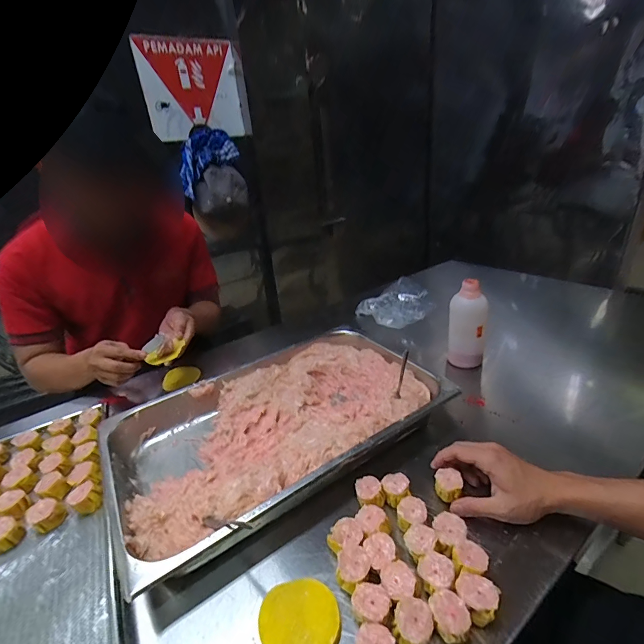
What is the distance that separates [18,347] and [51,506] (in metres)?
0.455

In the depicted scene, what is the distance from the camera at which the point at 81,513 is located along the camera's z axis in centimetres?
51.1

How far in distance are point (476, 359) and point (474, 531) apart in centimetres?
37.6

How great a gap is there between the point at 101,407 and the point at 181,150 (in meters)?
0.853

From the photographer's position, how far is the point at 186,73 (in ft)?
3.547

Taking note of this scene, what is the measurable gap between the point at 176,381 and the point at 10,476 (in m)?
0.313

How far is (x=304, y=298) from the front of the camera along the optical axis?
191.5 centimetres

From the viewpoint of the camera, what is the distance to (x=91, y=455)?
58.6cm

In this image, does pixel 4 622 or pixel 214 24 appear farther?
pixel 214 24

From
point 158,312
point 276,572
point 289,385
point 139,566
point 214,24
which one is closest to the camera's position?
point 139,566

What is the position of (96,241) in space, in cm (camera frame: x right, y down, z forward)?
(-55.4, -19.6, 87.7)

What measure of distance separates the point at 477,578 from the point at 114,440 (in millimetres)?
547

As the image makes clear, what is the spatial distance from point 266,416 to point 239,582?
255 mm

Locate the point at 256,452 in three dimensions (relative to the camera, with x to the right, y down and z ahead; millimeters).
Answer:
(-104, 209, 570)

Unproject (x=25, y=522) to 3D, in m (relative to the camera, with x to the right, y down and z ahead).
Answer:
(-0.411, 0.278, 0.495)

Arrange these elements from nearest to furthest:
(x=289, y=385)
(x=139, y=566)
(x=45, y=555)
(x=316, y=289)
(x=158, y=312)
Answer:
(x=139, y=566) → (x=45, y=555) → (x=289, y=385) → (x=158, y=312) → (x=316, y=289)

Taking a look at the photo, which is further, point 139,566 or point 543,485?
point 543,485

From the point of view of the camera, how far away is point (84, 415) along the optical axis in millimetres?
671

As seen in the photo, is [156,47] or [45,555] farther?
[156,47]

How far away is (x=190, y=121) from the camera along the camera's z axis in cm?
114.0

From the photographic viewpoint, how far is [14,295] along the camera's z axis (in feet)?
2.474

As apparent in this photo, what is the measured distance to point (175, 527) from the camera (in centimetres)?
44.8

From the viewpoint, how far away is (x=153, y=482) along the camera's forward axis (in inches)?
21.90
